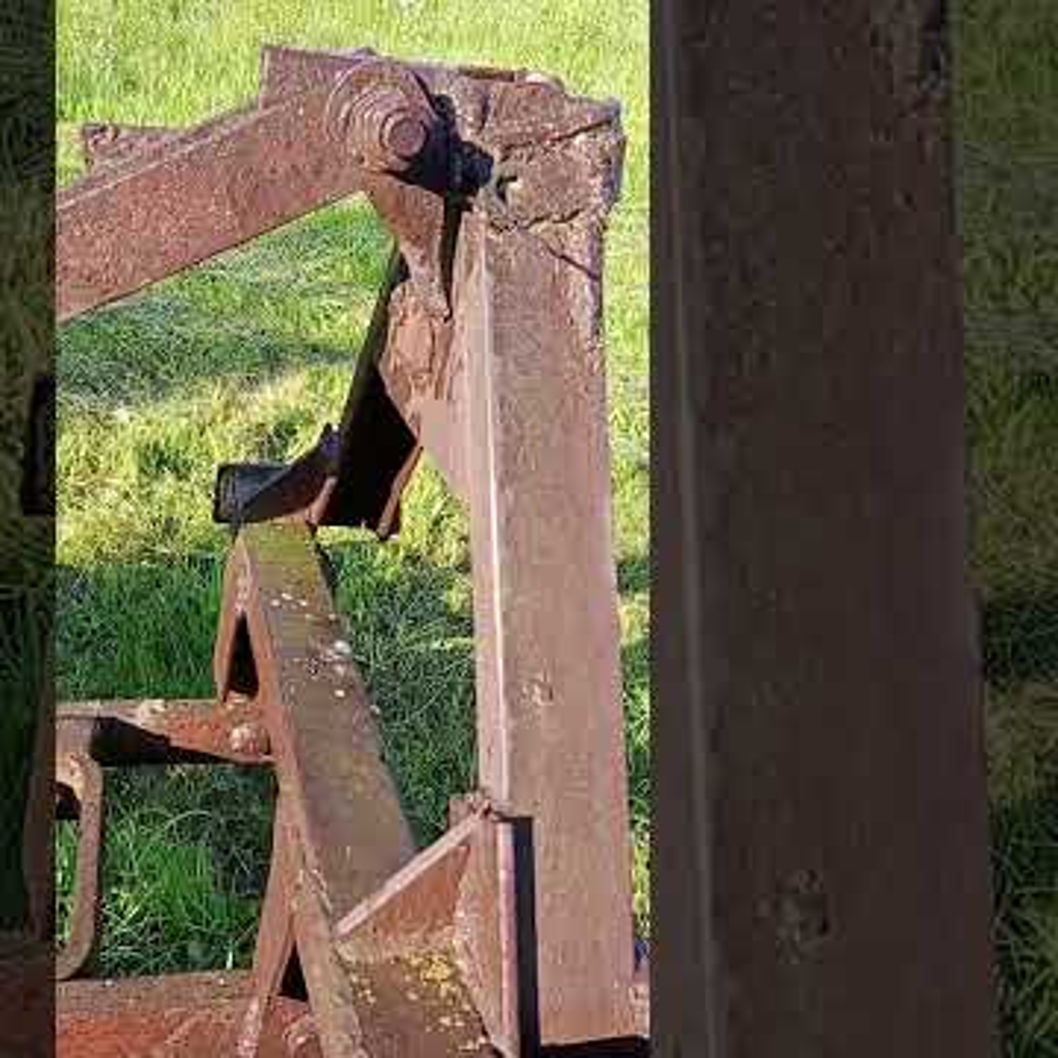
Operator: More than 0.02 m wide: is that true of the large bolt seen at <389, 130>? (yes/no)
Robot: yes
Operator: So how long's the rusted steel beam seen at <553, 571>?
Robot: I make the rusted steel beam seen at <553, 571> about 0.55 m.
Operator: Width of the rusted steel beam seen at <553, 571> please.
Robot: Roughly 0.08 m.
